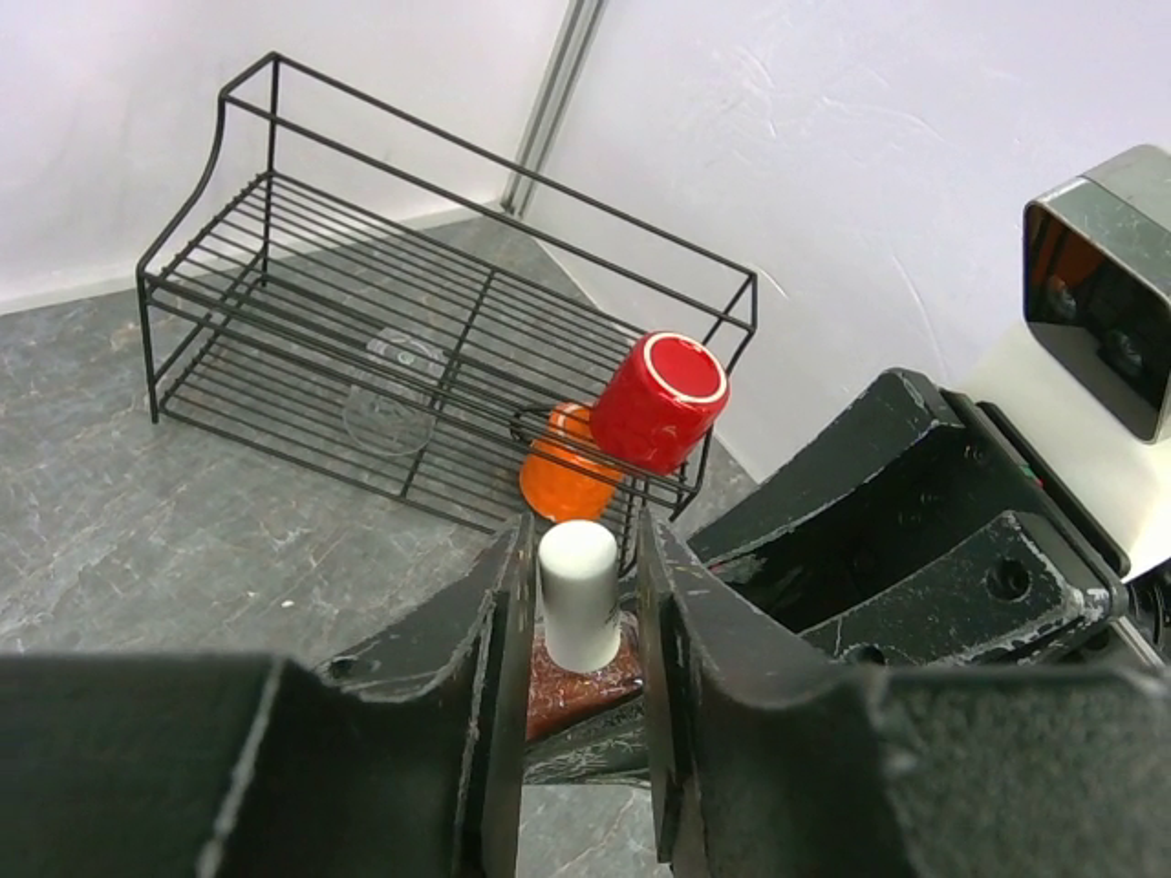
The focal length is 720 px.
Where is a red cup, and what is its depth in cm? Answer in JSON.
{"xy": [665, 397], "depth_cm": 52.0}
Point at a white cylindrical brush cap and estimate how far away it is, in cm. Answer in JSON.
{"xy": [579, 549], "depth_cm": 13.7}
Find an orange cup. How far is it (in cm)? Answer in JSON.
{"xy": [558, 492], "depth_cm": 64.7}
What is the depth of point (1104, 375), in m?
0.145
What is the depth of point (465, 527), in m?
0.651
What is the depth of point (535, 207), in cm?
99.7
